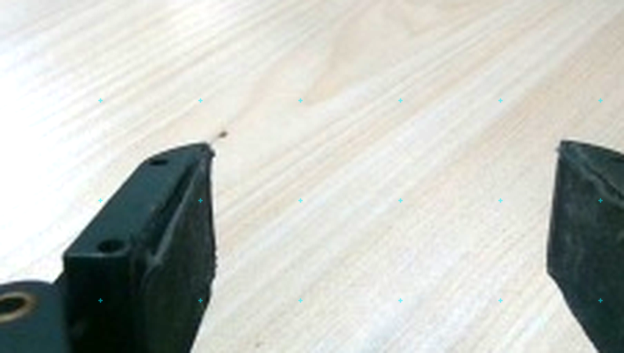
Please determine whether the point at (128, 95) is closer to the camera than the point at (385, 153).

No.

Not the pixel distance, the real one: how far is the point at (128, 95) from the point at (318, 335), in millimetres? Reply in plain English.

distance from the point at (128, 95) to the point at (318, 335) is roughly 119 mm

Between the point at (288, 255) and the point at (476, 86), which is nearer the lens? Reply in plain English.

In this photo, of the point at (476, 86) and the point at (288, 255), the one closer to the camera is the point at (288, 255).

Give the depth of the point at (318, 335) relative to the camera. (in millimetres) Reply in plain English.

The point at (318, 335) lies at roughly 146 mm from the camera.

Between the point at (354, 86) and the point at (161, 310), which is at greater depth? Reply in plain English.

Comparing the point at (161, 310) and the point at (354, 86), the more distant object is the point at (354, 86).

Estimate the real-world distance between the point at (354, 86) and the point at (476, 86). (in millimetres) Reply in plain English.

The point at (354, 86) and the point at (476, 86) sit about 42 mm from each other.

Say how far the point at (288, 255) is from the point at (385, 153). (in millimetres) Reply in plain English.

The Euclidean distance from the point at (288, 255) to the point at (385, 153) measures 47 mm.

